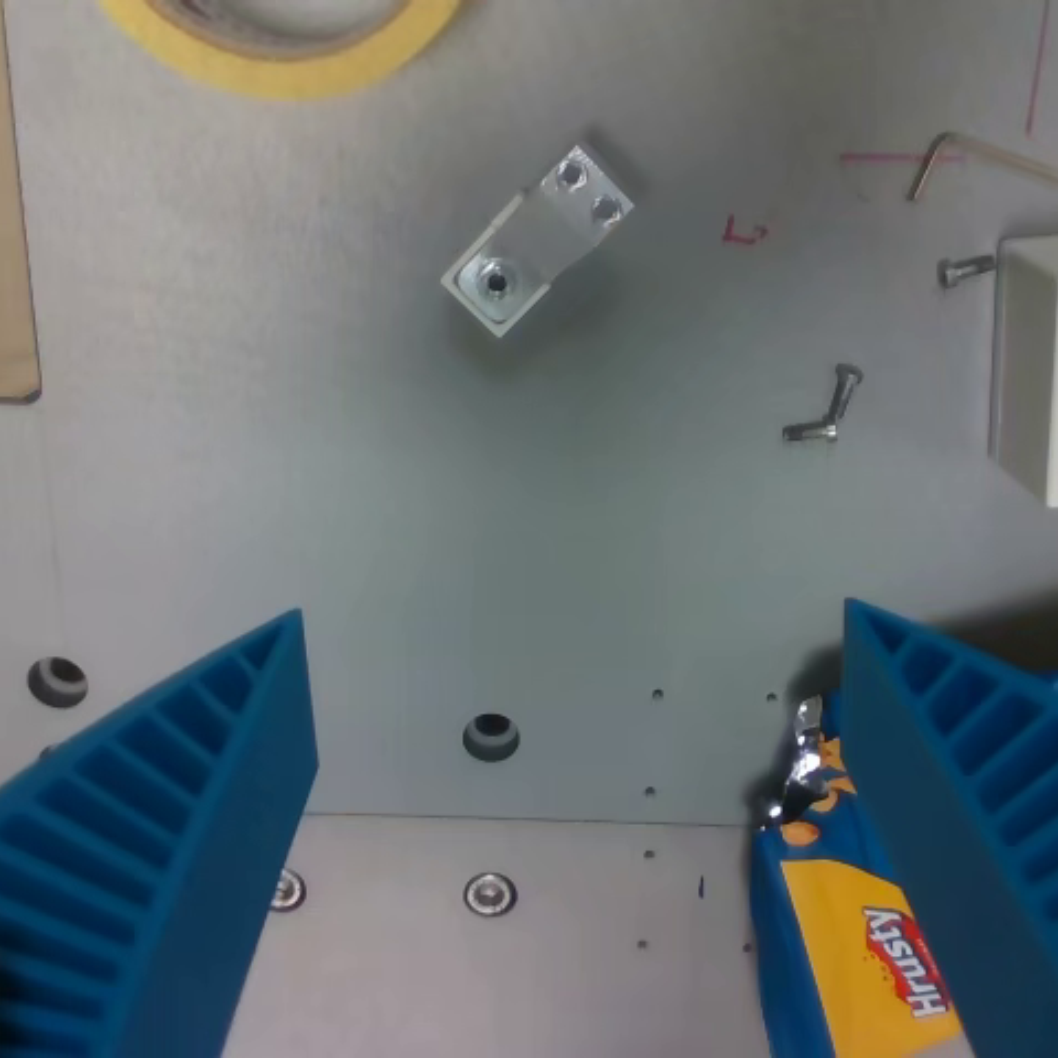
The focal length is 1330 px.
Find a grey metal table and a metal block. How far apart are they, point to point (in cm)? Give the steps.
Grey metal table: at (514, 552), depth ≈ 40.7 cm
Metal block: at (538, 236), depth ≈ 34.6 cm
Difference in the image plane ≈ 8.3 cm
Depth difference = 40.7 - 34.6 = 6.1 cm
Distance = √(difference in the image plane² + depth difference²) = √(8.3² + 6.1²) = 10.3 cm
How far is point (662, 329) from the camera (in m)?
0.380
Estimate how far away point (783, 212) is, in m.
0.368
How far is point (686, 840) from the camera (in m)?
0.445
